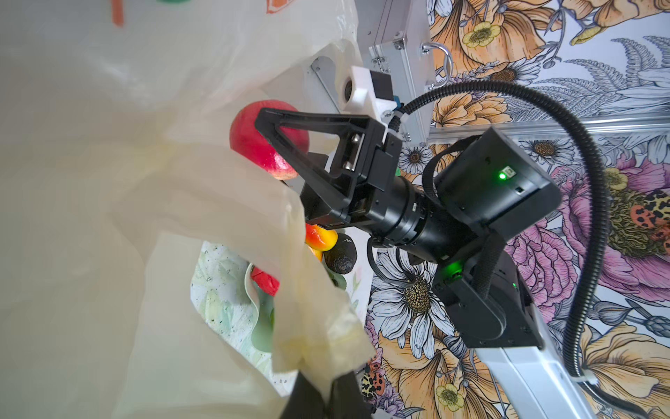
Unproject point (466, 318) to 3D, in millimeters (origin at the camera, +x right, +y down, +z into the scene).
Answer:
(119, 93, 201)

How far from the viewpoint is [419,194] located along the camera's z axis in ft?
0.67

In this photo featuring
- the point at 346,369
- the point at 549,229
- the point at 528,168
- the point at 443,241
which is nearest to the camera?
the point at 346,369

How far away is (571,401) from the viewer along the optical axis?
0.667ft

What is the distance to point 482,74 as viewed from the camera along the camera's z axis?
593 millimetres

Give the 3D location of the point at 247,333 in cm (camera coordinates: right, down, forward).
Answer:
(-11.4, 17.7, 34.0)

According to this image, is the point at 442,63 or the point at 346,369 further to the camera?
the point at 442,63

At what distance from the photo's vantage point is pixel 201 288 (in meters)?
0.28

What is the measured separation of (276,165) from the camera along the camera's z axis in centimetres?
17.5

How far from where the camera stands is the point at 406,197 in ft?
0.63

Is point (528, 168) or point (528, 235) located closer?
point (528, 168)

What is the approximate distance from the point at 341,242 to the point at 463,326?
0.667 ft

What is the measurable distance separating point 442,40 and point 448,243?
0.52 metres

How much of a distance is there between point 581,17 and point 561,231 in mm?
463

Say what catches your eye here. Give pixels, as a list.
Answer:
- pink-red apple (261, 145)

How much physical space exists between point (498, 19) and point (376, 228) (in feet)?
1.78

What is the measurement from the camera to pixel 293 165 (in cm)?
15.6

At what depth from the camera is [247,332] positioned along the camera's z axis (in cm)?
33.8
